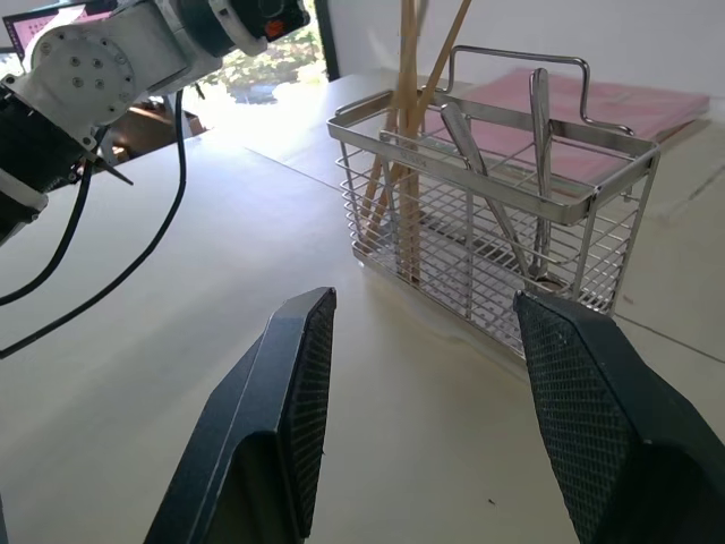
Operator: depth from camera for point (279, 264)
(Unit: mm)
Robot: 434
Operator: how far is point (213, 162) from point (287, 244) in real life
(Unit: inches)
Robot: 11.3
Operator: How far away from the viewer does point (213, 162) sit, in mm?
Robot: 669
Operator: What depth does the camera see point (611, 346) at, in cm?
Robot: 7.0
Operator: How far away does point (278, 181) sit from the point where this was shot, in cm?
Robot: 58.3
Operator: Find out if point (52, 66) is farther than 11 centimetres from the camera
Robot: yes
